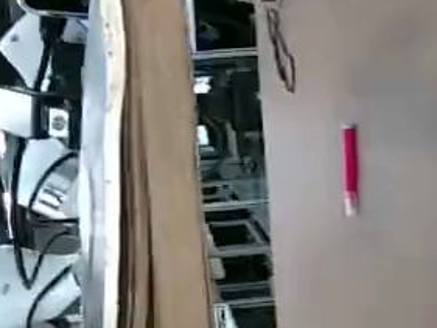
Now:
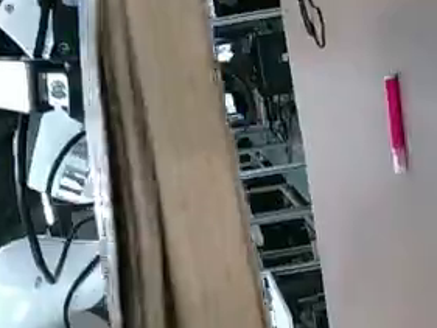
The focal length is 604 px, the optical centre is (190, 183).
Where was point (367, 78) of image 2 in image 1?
[329, 126]
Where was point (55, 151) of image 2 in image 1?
[40, 170]
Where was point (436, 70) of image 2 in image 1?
[388, 125]
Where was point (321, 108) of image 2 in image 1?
[286, 148]
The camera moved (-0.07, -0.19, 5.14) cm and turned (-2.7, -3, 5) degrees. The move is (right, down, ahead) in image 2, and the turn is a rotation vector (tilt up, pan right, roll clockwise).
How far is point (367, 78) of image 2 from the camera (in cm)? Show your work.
In image 1: (329, 126)
Lens distortion: small
Without the rotation = (329, 126) rotated by (2.7, 3, -5) degrees = (357, 83)
Disparity in x = 357 - 367 = -10 px
Pixels from centre = 357 - 190 = 167 px
Depth = (focal length * move right - pixels from centre * move ahead) / disparity = (604 * (-0.07) - 167 * 5.14) / (-10) = (-42.28 - 858.38) / (-10) = -900.66 / (-10) = 90.1 cm
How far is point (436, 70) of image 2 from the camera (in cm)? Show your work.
In image 1: (388, 125)
Lens distortion: small
Without the rotation = (388, 125) rotated by (2.7, 3, -5) degrees = (418, 76)
Disparity in x = 418 - 436 = -18 px
Pixels from centre = 418 - 190 = 228 px
Depth = (focal length * move right - pixels from centre * move ahead) / disparity = (604 * (-0.07) - 228 * 5.14) / (-18) = (-42.28 - 1171.92) / (-18) = -1214.2 / (-18) = 67.5 cm
